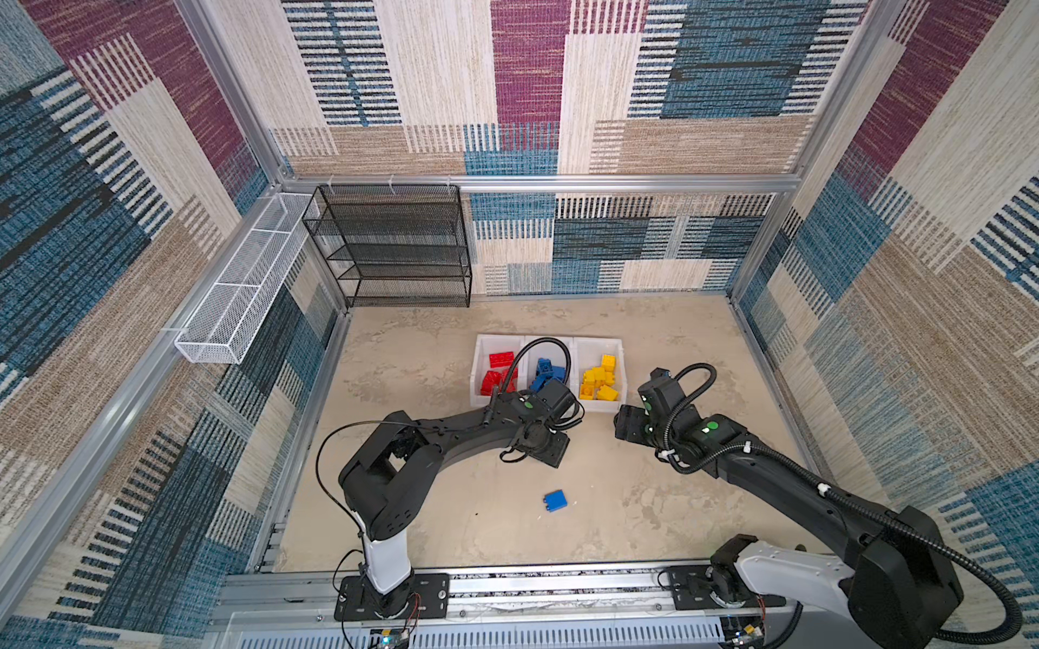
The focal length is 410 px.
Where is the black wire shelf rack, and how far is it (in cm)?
(386, 245), 111.8 cm
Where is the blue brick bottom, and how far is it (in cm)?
(554, 501), 85.2 cm
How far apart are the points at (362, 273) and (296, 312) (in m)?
0.209
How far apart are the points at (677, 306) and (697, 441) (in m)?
0.700
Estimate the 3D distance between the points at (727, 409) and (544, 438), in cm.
51.0
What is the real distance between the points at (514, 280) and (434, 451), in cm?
80.7
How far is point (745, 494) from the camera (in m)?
0.861
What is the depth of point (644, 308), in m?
1.204
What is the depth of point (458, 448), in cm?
53.7
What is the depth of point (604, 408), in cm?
95.7
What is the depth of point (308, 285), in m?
1.093
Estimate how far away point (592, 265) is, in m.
1.191
